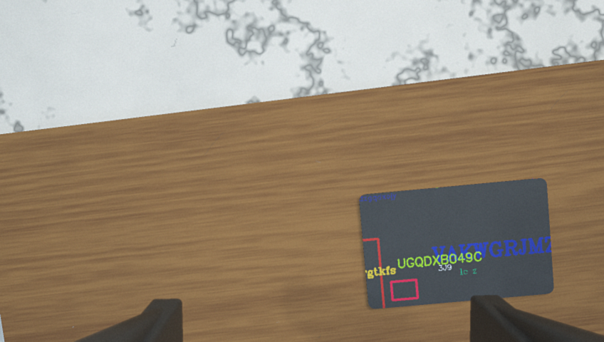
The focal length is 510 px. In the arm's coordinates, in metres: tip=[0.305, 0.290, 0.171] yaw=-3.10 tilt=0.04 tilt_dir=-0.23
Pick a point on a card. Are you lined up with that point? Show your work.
Card: at (456, 243)
Spot straight below the gripper: (321, 261)
Offset right in the image ≈ 0.062 m
Offset up in the image ≈ 0.008 m
Image right, in the arm's axes = (cos(yaw), sin(yaw)) = (cos(-3.10), sin(-3.10)) = (-0.999, -0.042)
Image up, in the arm's axes = (-sin(yaw), cos(yaw)) = (0.042, -0.999)
Move = offset right × image right + offset up × image up = 0.062 × (-0.999, -0.042) + 0.008 × (0.042, -0.999) = (-0.062, -0.011) m
Goal = tip + move = (0.305, 0.290) + (-0.062, -0.011) = (0.243, 0.279) m
Distance to move = √((-0.062)² + (-0.011)²) = 0.063 m
Lined up (within 0.02 m)? 0.063 ≥ 0.02, so no
